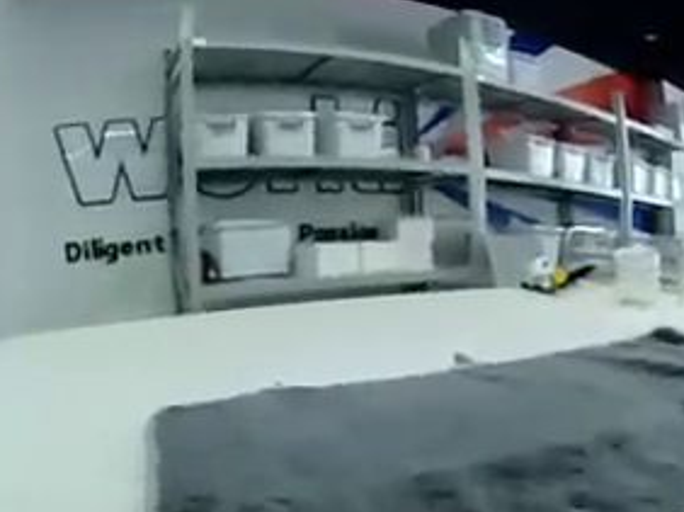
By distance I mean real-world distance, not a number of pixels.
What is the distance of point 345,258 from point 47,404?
2.094 meters

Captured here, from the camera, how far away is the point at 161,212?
2.644 metres

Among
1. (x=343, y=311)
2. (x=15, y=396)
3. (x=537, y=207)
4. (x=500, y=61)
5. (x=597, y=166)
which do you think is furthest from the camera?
(x=537, y=207)

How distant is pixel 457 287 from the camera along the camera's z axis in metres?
2.992

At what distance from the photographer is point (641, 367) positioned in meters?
0.510

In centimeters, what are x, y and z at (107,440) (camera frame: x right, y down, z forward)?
(-18.7, 14.1, 36.0)

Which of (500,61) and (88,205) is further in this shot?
(500,61)

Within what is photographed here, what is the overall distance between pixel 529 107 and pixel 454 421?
11.431 feet

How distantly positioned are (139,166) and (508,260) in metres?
2.006

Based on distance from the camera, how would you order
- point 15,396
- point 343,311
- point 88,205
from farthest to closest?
1. point 88,205
2. point 343,311
3. point 15,396

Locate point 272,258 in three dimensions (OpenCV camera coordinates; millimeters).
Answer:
(-340, 9, 2541)

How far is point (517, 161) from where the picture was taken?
3.149 meters

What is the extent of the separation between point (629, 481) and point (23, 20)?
123.32 inches

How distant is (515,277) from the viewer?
2638 mm

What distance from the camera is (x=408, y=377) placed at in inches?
19.84

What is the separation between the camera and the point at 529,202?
150.36 inches

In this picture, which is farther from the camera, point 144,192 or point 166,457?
point 144,192

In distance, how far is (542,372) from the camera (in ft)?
1.660

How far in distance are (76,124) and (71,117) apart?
0.051 metres

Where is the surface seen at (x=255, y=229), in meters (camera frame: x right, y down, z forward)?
(-0.411, -0.134, 2.470)

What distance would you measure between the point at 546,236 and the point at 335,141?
1.398 m

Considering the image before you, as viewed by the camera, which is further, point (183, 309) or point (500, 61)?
point (500, 61)

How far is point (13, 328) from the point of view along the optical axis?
2.231 m
